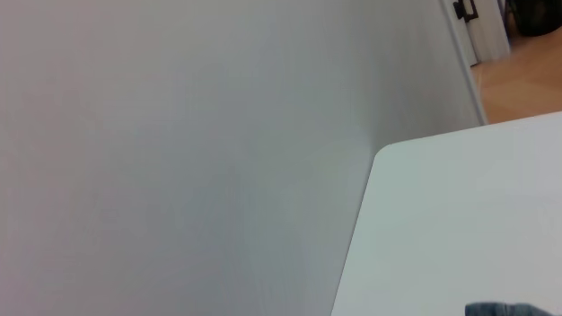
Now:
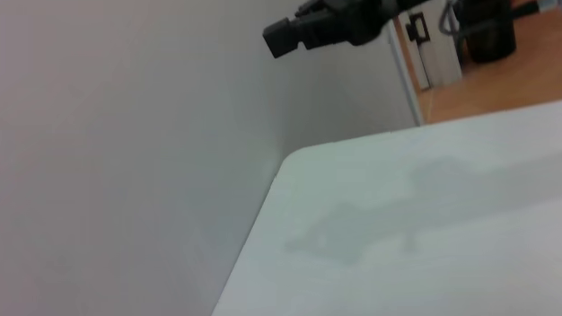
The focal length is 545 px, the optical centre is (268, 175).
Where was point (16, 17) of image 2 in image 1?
[198, 64]
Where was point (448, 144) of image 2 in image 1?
[536, 140]
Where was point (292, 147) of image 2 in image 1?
[380, 143]
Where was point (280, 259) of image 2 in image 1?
[391, 248]
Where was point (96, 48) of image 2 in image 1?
[246, 79]
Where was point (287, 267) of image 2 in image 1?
[399, 255]
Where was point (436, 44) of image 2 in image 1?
[484, 19]
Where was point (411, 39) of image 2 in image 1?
[459, 17]
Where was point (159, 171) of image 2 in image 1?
[292, 178]
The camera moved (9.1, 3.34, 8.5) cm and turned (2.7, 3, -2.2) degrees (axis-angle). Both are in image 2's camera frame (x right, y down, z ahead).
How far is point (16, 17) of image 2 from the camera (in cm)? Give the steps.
Same point in image 1: (198, 64)
Lens distortion: small
With the camera's turn undone = (198, 64) rotated by (-2.7, -3, 2.2) degrees = (173, 87)
Disparity in x = 173 − 16 = 157 px
Pixels from centre = 173 − 268 = -95 px
Depth = (focal length × move right − pixels from centre × move ahead) ÷ disparity = (545 × 9.1 − (-95) × 8.5) ÷ 157 = (4959.5 − (-807.5)) ÷ 157 = 5767 ÷ 157 = 36.7 cm
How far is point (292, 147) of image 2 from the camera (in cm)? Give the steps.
Same point in image 1: (380, 143)
Lens distortion: small
With the camera's turn undone = (380, 143) rotated by (-2.7, -3, 2.2) degrees = (351, 173)
Disparity in x = 351 − 292 = 59 px
Pixels from centre = 351 − 268 = 83 px
Depth = (focal length × move right − pixels from centre × move ahead) ÷ disparity = (545 × 9.1 − 83 × 8.5) ÷ 59 = (4959.5 − 705.5) ÷ 59 = 4254 ÷ 59 = 72.1 cm
